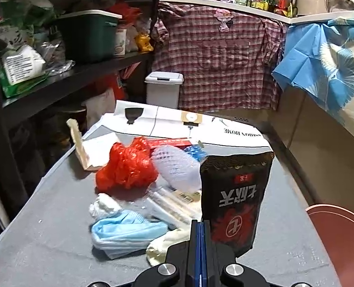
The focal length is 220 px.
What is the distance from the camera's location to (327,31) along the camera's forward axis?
2.246 feet

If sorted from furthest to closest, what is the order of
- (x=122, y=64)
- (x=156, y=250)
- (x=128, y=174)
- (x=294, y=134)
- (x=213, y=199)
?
(x=294, y=134), (x=122, y=64), (x=128, y=174), (x=156, y=250), (x=213, y=199)

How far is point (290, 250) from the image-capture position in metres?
0.246

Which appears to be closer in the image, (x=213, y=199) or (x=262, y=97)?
(x=213, y=199)

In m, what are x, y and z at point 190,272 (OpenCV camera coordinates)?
(0.004, 0.048, 0.072)

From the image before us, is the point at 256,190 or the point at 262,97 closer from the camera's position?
the point at 256,190

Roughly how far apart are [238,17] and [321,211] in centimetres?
116.5

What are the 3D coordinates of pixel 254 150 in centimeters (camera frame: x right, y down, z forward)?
(18.5, 1.4, 50.6)

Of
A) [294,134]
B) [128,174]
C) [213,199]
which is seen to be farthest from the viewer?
[294,134]

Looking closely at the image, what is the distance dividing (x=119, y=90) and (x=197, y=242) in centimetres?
98.0

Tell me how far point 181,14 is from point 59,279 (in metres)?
1.321

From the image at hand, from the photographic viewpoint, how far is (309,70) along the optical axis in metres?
0.805

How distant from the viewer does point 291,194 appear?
351 millimetres

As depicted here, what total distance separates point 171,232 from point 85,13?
60.9cm

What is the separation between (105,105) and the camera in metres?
0.770

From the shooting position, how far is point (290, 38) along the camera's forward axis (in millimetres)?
1047

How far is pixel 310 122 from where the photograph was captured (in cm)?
85.7

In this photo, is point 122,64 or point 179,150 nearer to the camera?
point 179,150

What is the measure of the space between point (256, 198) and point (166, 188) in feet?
0.783

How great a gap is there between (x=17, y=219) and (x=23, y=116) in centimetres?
16.3

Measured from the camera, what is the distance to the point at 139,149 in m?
0.376

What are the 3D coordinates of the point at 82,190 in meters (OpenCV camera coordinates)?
(-0.155, 0.073, 0.329)

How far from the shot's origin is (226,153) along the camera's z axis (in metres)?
0.487
